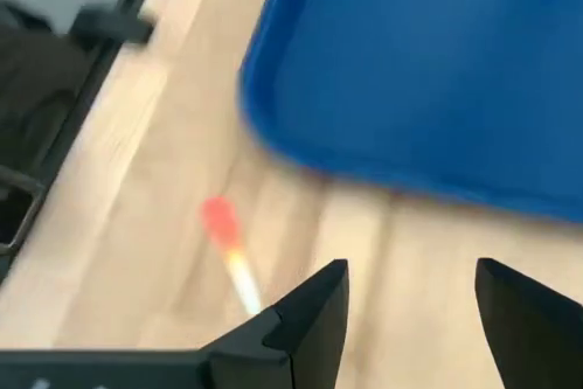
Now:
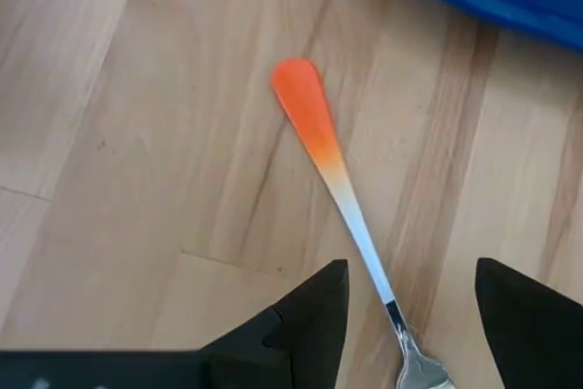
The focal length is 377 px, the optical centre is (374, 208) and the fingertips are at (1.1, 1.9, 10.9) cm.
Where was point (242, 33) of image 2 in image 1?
[186, 185]
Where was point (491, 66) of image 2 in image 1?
[331, 195]
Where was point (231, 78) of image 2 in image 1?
[179, 210]
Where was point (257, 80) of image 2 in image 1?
[193, 211]
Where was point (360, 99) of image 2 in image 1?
[252, 217]
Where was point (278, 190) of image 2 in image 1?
[205, 272]
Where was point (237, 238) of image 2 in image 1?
[181, 301]
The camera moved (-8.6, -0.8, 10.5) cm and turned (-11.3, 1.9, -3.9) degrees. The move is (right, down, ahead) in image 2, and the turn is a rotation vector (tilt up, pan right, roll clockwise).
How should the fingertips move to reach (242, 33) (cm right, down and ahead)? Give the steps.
In image 1: (186, 185)
Lens distortion: small
With the camera's turn undone = (186, 185) rotated by (11.3, -1.9, 3.9) degrees = (168, 93)
Parallax in x = 168 − 242 = -74 px
Pixels from centre = 168 − 374 = -206 px
Depth = (focal length × move right − pixels from centre × move ahead) ÷ parallax = (377 × (-8.6) − (-206) × 10.5) ÷ (-74) = (-3242.2 − (-2163)) ÷ (-74) = -1079.2 ÷ (-74) = 14.6 cm
Right of the camera ≈ -5.2 cm
Down from the camera ≈ -6.9 cm
From the fingertips = (right, down, depth) − fingertips = (-5.2, -6.9, 14.6) − (1.1, 1.9, 10.9) = (-6.3, -8.8, 3.7) cm
Between the fingers? no
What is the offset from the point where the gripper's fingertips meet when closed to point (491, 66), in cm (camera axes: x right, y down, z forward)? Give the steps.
In image 1: (331, 195)
Lens distortion: small
With the camera's turn undone = (331, 195) rotated by (11.3, -1.9, 3.9) degrees = (320, 115)
Parallax in x = 320 − 491 = -171 px
Pixels from centre = 320 − 374 = -54 px
Depth = (focal length × move right − pixels from centre × move ahead) ÷ parallax = (377 × (-8.6) − (-54) × 10.5) ÷ (-171) = (-3242.2 − (-567)) ÷ (-171) = -2675.2 ÷ (-171) = 15.6 cm
Right of the camera = (x − centre x) × depth ÷ focal length = (491 − 374) × 15.6 ÷ 377 = 4.8 cm
Down from the camera = (y − centre y) × depth ÷ focal length = (66 − 208) × 15.6 ÷ 377 = -5.9 cm
From the fingertips = (right, down, depth) − fingertips = (4.8, -5.9, 15.6) − (1.1, 1.9, 10.9) = (3.7, -7.8, 4.7) cm
Between the fingers? no
